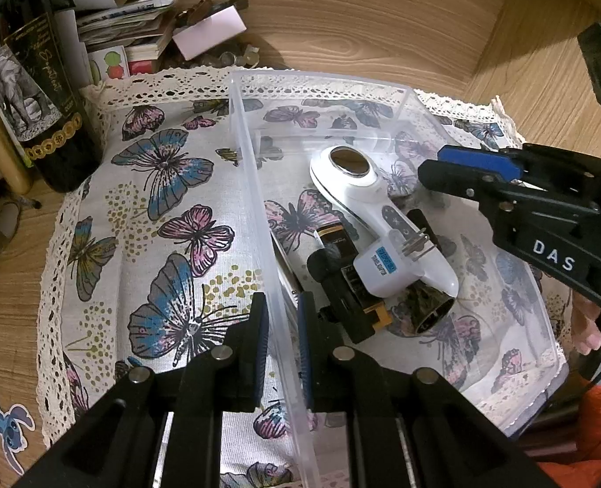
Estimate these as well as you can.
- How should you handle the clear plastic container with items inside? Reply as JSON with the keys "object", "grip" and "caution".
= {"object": "clear plastic container", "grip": "hold opposite walls with gentle, even force", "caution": "keep it level so the items inside do not slide or spill"}
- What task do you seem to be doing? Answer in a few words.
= Gripping or moving a plastic container
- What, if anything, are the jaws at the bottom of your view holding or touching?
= The jaws are on either side of one wall of the clear plastic container, seemingly gripping it or about to.
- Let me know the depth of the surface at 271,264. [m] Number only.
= 0.117
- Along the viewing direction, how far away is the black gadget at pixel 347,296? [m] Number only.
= 0.158
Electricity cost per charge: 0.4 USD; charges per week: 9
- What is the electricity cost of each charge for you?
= Each charge costs 0.4 USD in electricity.
